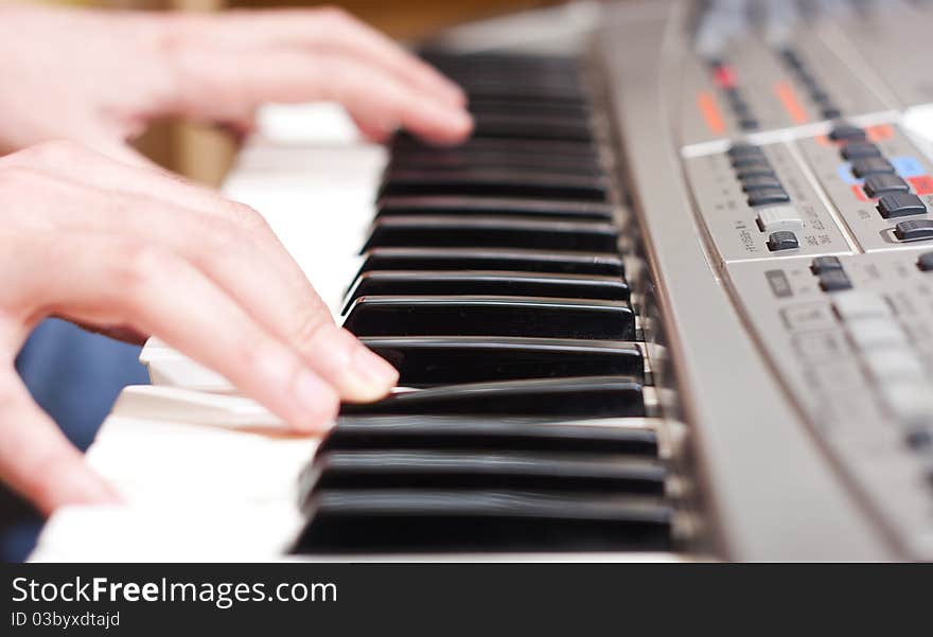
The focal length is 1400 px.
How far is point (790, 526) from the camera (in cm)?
30.0
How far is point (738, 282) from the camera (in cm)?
37.2
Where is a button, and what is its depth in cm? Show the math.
Pixel: (894, 365)
Edges: (864, 359), (925, 370)
Size in the image = sqrt((925 - 864)^2 + (370 - 359)^2) = 62 px
Actual size ≈ 1.4 cm
Distance from the camera = focal length * actual size / size in the image = 1400 * 1.4 / 62 = 31.6 cm
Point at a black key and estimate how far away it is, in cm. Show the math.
Pixel: (481, 522)
Edges: (310, 522), (669, 522)
Size in the image = 669 - 310 = 359 px
Actual size ≈ 8.2 cm
Distance from the camera = focal length * actual size / size in the image = 1400 * 8.2 / 359 = 32.0 cm
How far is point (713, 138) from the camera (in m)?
0.474
